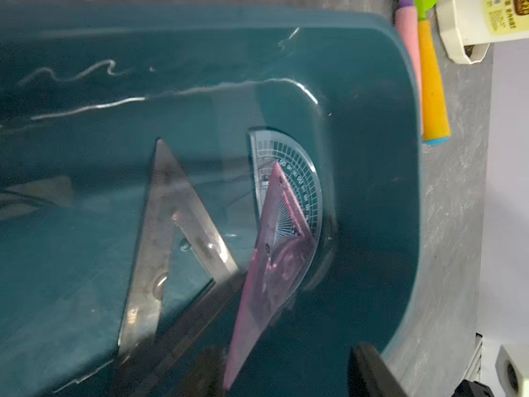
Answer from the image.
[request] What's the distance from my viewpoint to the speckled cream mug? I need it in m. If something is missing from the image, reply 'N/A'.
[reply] N/A
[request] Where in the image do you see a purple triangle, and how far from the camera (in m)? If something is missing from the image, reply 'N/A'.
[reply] (276, 277), 0.195m
